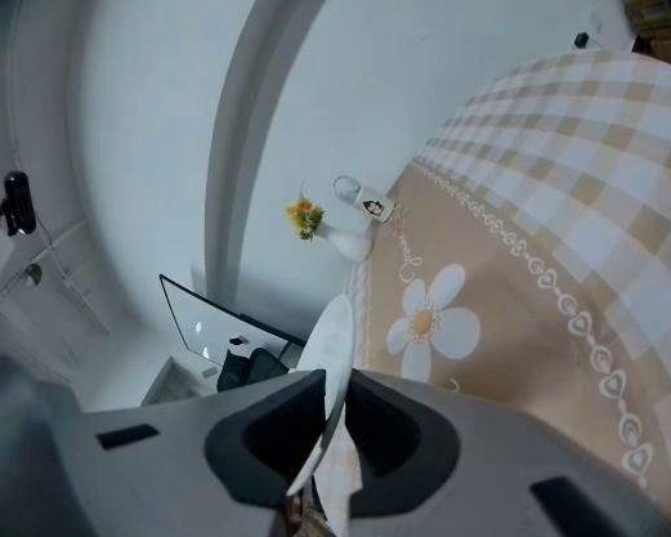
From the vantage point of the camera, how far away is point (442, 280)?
237mm

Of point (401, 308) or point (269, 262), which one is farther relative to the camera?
point (269, 262)

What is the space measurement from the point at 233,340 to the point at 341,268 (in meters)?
0.80

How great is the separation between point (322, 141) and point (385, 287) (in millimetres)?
565

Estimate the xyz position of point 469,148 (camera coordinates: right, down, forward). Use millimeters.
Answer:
(246, -222, 283)

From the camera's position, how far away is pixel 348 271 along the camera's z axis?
0.81 meters

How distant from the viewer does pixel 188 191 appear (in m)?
0.68

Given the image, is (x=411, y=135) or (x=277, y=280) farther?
(x=277, y=280)

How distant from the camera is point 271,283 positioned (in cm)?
113.3

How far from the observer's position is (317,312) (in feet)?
4.04

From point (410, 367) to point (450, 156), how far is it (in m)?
0.42

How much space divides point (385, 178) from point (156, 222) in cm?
115.8

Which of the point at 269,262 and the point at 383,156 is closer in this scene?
the point at 383,156

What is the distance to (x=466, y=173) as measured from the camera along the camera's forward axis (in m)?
0.27

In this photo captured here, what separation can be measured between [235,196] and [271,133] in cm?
33.7

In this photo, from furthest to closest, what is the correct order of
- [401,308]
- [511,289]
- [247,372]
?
[247,372], [401,308], [511,289]

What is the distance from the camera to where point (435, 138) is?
1.509 ft

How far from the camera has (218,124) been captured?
524mm

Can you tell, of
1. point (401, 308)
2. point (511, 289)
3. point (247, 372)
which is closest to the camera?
point (511, 289)

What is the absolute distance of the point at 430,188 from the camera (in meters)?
0.39

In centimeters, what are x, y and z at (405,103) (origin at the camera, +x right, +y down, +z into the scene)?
(22.2, -52.7, 49.2)

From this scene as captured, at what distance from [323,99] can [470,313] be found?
2.393 ft

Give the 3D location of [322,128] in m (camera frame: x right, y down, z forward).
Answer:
(-0.044, -0.492, 0.594)
